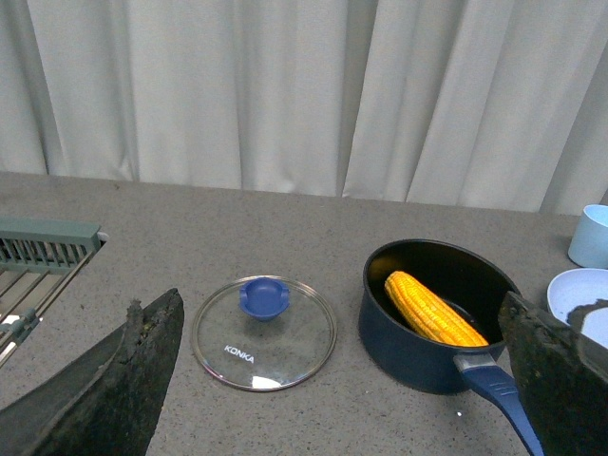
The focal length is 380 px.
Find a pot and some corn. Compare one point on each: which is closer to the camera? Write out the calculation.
Pot: at (473, 287), depth ≈ 46.1 cm
Corn: at (423, 309), depth ≈ 40.7 cm
Comparison: 40.7 < 46.1
Closer: corn
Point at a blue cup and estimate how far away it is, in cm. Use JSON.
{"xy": [587, 251], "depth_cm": 58.4}
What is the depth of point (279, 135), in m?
0.680
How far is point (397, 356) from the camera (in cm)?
38.0
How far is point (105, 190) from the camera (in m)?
0.708
